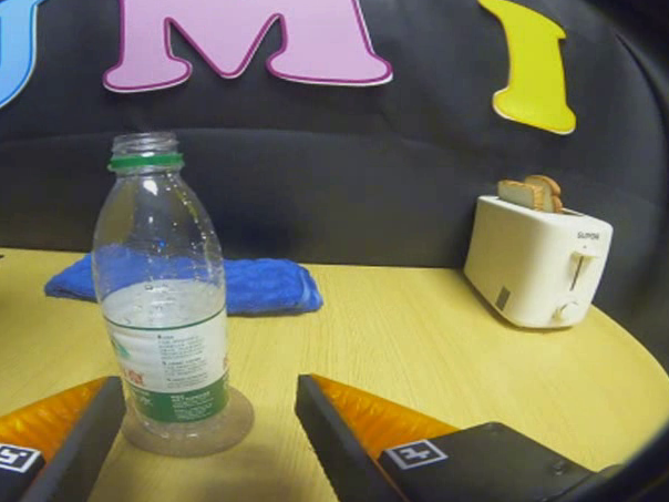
Estimate depth: point (333, 431). (Unit: centimeters)
Answer:
~10.4 cm
Tell me the distance from the viewpoint to the worktop at (439, 380). (Unit: centimeters)
Answer:
~31.7 cm
Point (360, 283): less than 23 cm from camera? (yes/no)
Answer:
No
What's the distance from my viewpoint to the blue cloth at (261, 284), in centimeters?
Answer:
~43.6 cm
I need to know which of point (508, 256) and point (69, 280) is farther from the camera.
Answer:
Point (508, 256)
Q: distance between the worktop at (439, 380) and the blue cloth at (261, 284), in centimeters?
Answer:
~24.4 cm
Give me the range from the camera to point (443, 380). (Unit: centimeters)
Answer:
~31.7 cm
